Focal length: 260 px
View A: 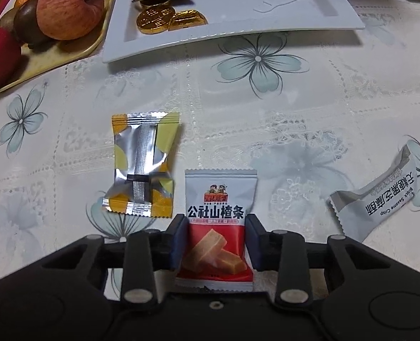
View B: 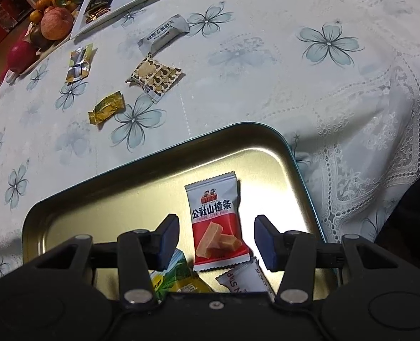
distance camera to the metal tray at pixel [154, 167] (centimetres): 25.2
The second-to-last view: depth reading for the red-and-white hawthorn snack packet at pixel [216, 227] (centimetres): 14.3
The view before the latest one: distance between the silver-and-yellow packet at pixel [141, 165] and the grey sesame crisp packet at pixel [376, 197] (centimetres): 15.8
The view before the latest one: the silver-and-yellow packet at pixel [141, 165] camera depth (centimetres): 17.9
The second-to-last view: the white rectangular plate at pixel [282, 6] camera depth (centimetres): 22.9
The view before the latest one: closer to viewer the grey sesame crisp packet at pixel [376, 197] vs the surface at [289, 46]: grey sesame crisp packet at pixel [376, 197]
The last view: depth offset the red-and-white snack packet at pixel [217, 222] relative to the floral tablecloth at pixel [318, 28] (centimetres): -6.2
